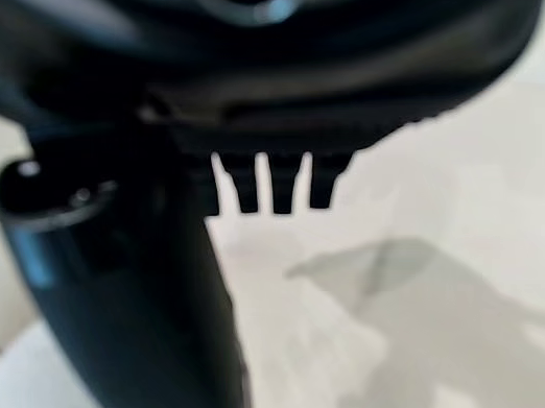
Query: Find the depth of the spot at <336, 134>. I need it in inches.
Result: 3.0in.
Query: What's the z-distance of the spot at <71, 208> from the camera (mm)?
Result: 58mm.
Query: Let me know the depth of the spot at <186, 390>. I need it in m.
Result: 0.084m.
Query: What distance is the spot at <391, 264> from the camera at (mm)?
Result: 218mm.
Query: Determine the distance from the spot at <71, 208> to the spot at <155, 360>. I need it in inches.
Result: 1.7in.
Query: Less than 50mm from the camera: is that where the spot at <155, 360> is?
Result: No.
